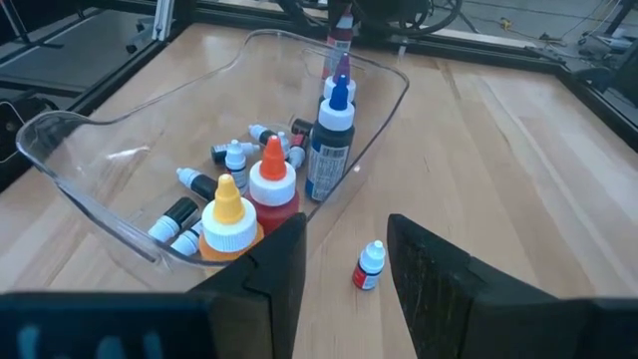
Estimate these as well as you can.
hand-frame displacement to the small bottle at (371,262) (centimeters; use signs: + is left and down and forward) = -2.6, 7.9, 9.7
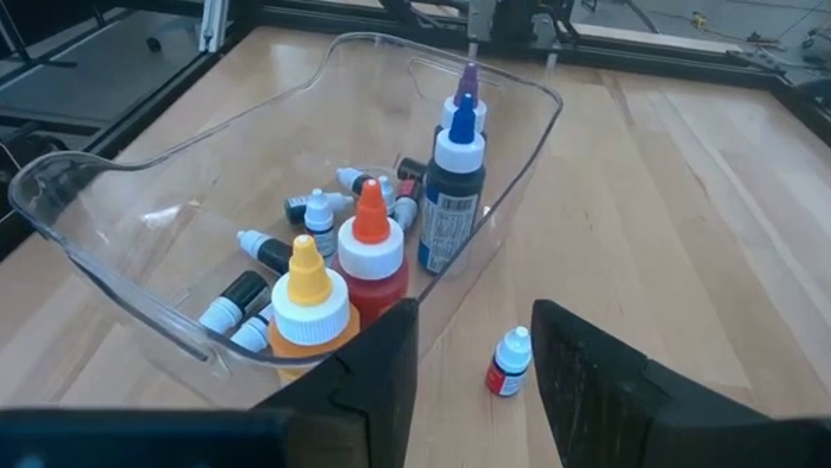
hand-frame displacement to the small bottle at (511,361) (centimeters; count left and down and forward as positive) = -2.7, 7.6, 9.8
